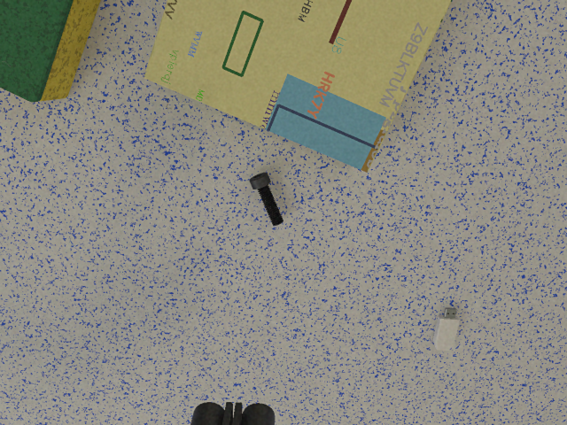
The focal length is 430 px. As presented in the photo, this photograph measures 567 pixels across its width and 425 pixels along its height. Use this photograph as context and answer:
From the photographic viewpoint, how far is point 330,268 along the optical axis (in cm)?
29.4

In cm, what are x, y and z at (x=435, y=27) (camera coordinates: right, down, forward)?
(7.7, -9.4, 21.8)

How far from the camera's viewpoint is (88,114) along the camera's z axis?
0.262 metres

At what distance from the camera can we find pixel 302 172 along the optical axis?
10.76 inches

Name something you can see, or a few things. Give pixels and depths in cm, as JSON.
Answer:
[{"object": "bolt", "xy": [267, 197], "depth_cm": 26.8}, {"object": "box", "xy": [299, 65], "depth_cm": 22.3}, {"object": "plug", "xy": [446, 329], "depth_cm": 30.3}]

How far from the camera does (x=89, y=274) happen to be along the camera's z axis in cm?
29.5

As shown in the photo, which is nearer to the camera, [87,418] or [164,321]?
[164,321]

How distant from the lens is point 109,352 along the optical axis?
31.5 cm

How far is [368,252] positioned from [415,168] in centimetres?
6.3

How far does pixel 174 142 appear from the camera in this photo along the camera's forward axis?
10.52 inches

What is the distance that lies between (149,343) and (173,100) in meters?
0.174

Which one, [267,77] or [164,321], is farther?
[164,321]

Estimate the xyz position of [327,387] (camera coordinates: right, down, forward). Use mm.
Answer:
(33, 132, 325)

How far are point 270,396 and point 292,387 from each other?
1.9 cm

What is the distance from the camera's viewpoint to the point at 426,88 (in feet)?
0.846

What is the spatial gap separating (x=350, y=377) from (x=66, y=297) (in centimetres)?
21.3

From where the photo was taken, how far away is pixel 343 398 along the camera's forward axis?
1.078ft
